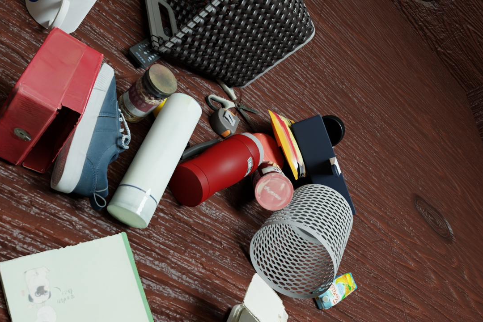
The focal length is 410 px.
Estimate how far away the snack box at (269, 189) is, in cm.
80.9
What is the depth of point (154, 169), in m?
0.619
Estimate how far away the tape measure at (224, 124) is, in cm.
86.9
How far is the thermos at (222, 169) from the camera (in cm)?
76.6
